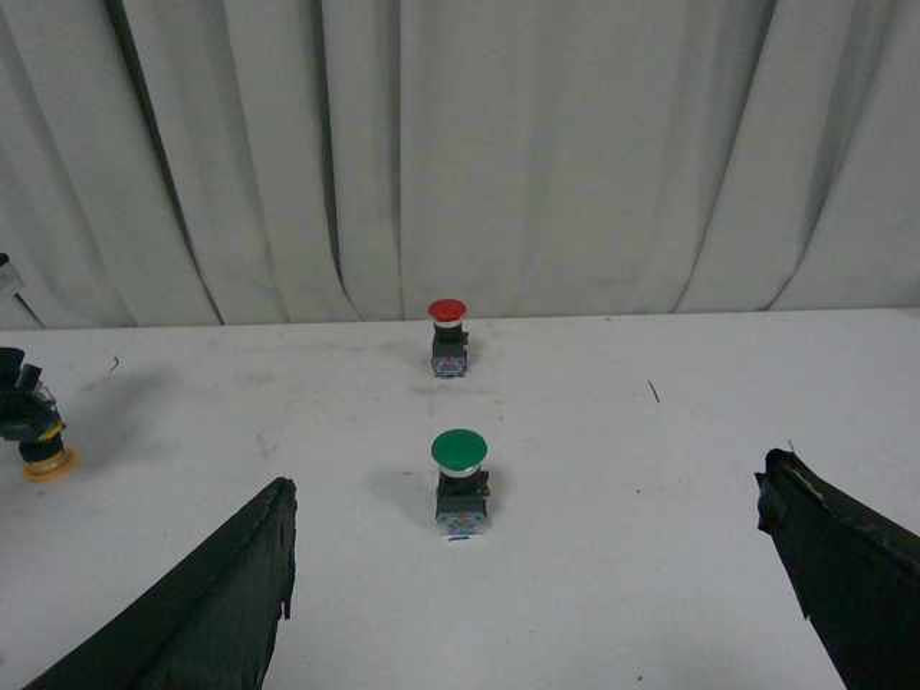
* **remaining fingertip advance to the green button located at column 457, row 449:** 223 millimetres.
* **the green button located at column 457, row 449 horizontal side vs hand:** Left.
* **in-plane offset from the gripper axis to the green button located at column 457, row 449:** 11 millimetres left, 178 millimetres down.
